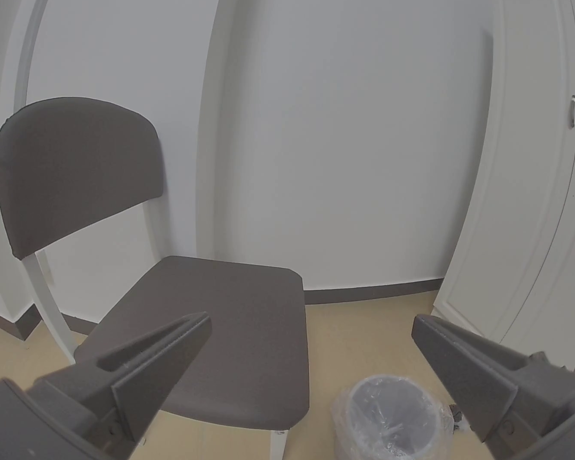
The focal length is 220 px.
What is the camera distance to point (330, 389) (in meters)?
0.683

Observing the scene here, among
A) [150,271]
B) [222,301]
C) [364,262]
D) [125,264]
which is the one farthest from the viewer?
[364,262]

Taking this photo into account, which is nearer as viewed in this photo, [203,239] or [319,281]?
[203,239]

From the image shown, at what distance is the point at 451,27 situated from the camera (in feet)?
2.095

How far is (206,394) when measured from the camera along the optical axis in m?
0.256

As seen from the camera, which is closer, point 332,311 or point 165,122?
point 165,122

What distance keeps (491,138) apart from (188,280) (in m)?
1.164

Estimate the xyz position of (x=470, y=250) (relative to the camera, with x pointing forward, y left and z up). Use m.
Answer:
(0.781, -0.785, -0.105)

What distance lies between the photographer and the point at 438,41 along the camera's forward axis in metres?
0.669

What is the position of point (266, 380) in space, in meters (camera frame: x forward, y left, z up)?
(0.288, 0.033, -0.214)

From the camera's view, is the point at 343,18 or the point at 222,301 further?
the point at 343,18

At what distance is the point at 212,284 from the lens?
1.588 ft

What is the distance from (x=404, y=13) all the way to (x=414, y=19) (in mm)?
56

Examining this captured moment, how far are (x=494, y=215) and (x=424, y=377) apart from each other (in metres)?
0.701

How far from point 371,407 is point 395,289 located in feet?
2.681

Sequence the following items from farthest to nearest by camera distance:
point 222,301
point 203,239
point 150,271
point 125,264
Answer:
point 203,239
point 125,264
point 150,271
point 222,301

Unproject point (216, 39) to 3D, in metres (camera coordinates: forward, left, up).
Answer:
(0.455, 0.202, 0.496)

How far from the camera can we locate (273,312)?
42.5 cm

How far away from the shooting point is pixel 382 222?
3.238ft

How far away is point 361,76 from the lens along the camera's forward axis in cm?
72.1

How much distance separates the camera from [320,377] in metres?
0.726

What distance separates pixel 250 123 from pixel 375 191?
1.947ft

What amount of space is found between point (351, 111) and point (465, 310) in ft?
3.251
